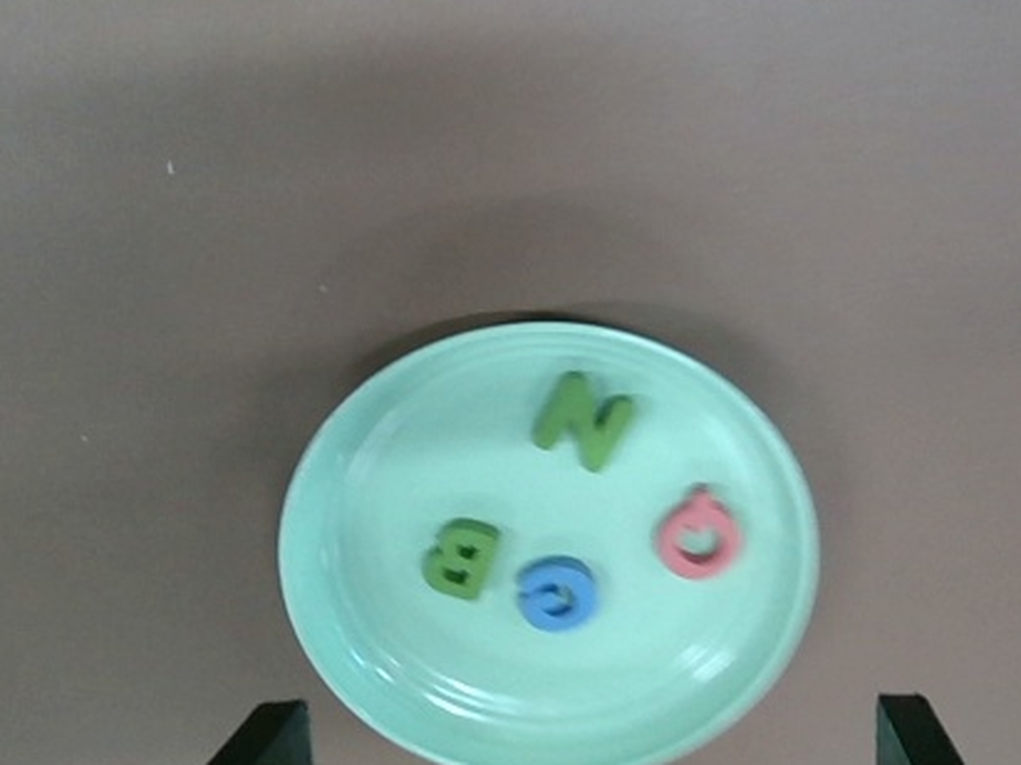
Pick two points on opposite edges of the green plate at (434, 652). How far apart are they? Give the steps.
Actual size ≈ 19.7 cm
Edges: (281, 553), (816, 553)
Size in the image = 816 - 281 = 535 px
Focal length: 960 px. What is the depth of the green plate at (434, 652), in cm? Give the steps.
Depth = focal length × actual size / size in the image = 960 × 19.7 / 535 = 35.3 cm
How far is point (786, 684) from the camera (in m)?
0.414
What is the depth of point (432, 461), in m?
0.363
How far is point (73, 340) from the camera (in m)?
0.342
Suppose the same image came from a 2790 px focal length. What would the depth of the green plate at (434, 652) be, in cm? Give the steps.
Depth = focal length × actual size / size in the image = 2790 × 19.7 / 535 = 102.7 cm
